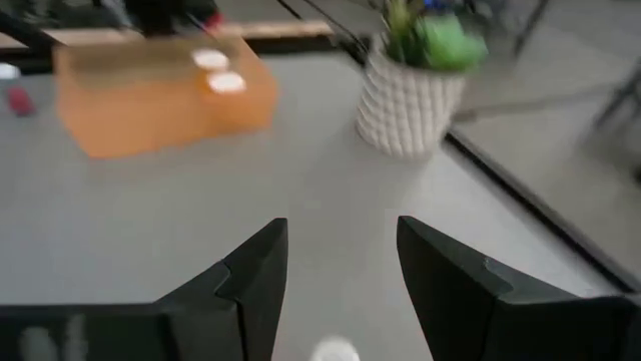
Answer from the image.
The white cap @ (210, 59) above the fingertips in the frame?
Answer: Yes
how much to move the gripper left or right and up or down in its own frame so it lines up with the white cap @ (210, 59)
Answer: Left by 16.4 centimeters, up by 5.0 centimeters
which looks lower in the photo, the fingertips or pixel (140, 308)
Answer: Pixel (140, 308)
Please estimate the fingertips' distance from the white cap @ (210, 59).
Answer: 43.0 centimeters
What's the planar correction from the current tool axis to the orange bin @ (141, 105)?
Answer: Left by 20.7 centimeters, up by 0.4 centimeters
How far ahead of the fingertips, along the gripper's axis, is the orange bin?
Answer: 26.8 centimeters
